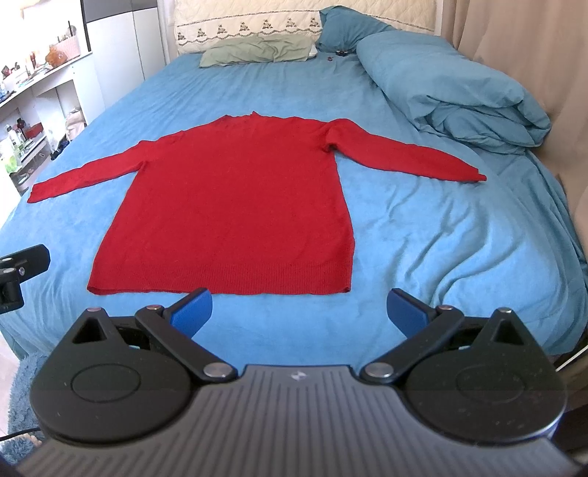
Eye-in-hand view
From the viewpoint, point x=478, y=185 is farther than point x=153, y=286 by approximately 160mm.
The picture puts point x=316, y=99 at a depth of 883mm.
Seen from the camera, point x=299, y=40 lies at a depth of 1292mm.
A string stretched from point x=153, y=286 to point x=316, y=99 would measure 813mm.
Out of point x=212, y=116 and point x=412, y=228, the one further from the camera is point x=212, y=116.
In camera coordinates, point x=308, y=47 has a depth of 1251mm.
The 3D distance between point x=478, y=185 and point x=299, y=40 comes to 1346mm.
A straight line from point x=212, y=116 to point x=308, y=47 would be 864mm long.
